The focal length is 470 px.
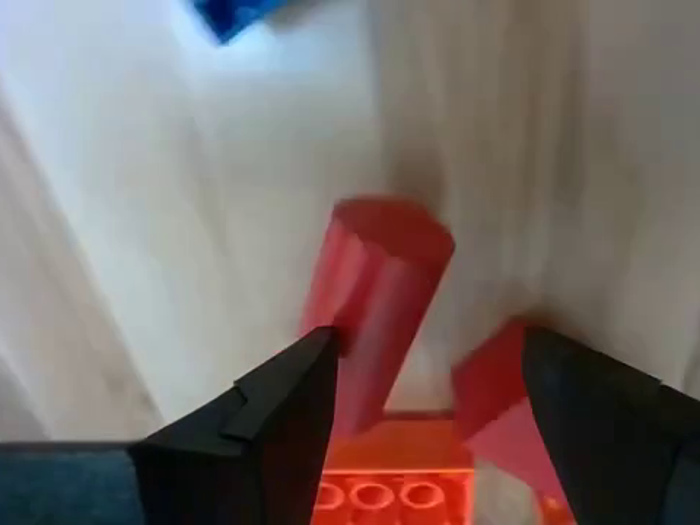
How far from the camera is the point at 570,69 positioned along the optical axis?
4.23 inches

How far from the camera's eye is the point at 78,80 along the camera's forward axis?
0.117 metres

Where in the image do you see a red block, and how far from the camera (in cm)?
[378,298], 10.8 cm

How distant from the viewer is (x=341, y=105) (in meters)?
0.116

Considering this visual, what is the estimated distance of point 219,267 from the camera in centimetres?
14.0

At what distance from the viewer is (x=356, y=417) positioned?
0.122 m

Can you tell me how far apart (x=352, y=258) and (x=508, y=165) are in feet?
0.159

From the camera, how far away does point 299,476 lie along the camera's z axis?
0.078 meters

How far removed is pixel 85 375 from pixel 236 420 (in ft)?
0.410

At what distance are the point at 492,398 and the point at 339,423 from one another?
4.6cm

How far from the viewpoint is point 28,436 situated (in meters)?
0.180

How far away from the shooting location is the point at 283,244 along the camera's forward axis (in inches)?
5.33

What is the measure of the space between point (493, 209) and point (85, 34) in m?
0.107

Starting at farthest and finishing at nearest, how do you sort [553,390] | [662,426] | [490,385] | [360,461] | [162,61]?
[360,461] → [490,385] → [162,61] → [553,390] → [662,426]

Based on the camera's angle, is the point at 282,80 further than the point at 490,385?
No

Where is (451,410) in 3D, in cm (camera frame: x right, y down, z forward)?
(3.6, 5.2, 16.4)

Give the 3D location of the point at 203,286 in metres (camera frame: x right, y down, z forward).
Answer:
(-0.043, 0.007, 0.144)

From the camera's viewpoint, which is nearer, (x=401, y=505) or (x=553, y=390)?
(x=553, y=390)
